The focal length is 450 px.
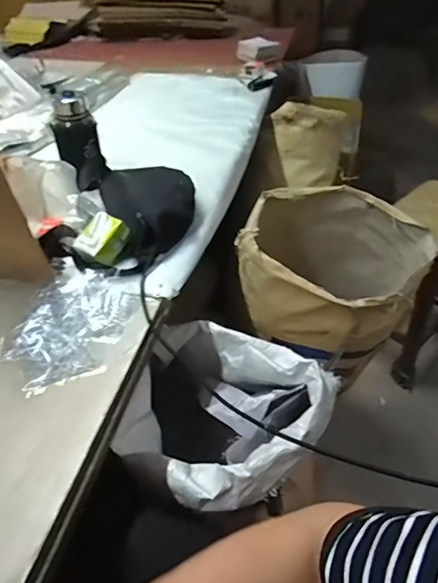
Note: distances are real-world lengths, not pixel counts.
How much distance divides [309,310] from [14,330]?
0.48 m

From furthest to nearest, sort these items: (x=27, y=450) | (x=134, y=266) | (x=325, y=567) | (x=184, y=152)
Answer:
(x=184, y=152) > (x=134, y=266) > (x=27, y=450) > (x=325, y=567)

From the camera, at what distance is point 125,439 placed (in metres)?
0.66

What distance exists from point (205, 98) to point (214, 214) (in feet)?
2.33

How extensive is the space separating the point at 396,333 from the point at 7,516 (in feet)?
4.28

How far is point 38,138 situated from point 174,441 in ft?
2.57

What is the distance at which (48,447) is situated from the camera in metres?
0.47

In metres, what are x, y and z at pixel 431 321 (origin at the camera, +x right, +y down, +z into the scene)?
(0.799, 0.114, 1.676)

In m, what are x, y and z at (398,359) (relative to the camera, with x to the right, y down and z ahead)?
(0.598, 0.226, 1.481)

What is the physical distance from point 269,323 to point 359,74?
2.02 m

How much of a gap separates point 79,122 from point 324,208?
56.3cm

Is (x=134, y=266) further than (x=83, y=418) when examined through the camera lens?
Yes

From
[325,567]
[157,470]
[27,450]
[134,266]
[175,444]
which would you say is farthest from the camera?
[175,444]

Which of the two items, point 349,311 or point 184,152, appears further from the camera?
point 184,152

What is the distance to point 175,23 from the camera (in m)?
1.98

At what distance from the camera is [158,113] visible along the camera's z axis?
132.2 cm

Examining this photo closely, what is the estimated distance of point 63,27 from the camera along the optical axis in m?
1.92

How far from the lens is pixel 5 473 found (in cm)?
45.3

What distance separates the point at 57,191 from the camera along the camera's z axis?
0.78 metres

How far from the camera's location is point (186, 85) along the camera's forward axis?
1491 millimetres

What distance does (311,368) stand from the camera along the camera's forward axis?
630 millimetres

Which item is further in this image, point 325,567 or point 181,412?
point 181,412

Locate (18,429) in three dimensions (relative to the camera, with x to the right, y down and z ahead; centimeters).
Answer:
(-22.1, 15.2, 49.0)
